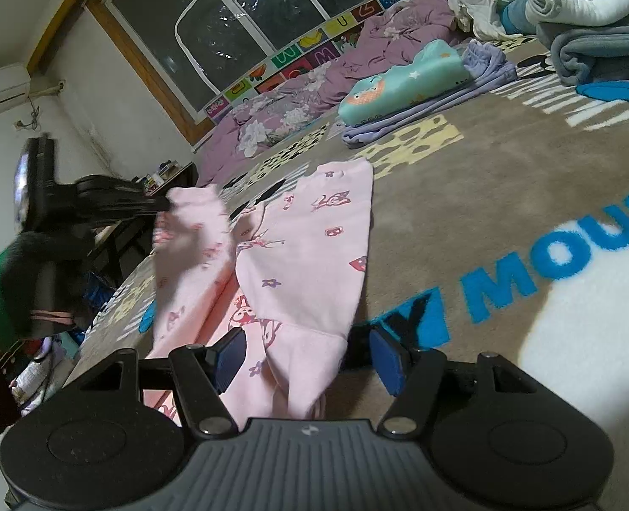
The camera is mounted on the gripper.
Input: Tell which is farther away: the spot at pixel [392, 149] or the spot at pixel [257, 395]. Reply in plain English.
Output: Looks like the spot at pixel [392, 149].
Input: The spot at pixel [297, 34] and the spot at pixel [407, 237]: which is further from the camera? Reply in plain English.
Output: The spot at pixel [297, 34] lies farther out.
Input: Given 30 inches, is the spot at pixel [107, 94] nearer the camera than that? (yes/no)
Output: no
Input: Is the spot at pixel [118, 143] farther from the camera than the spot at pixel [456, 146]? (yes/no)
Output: yes
